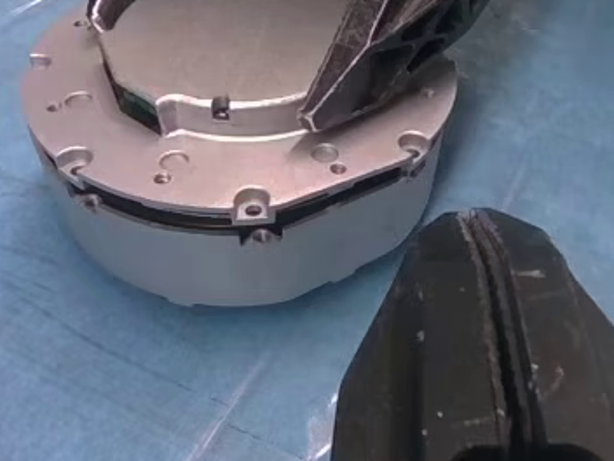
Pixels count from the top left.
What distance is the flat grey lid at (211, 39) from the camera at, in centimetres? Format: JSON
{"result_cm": 14.0}

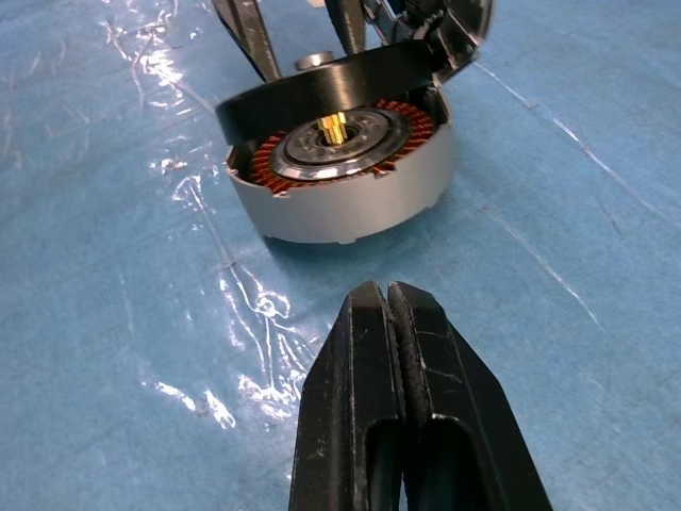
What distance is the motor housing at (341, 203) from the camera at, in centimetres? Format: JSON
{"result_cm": 14.8}

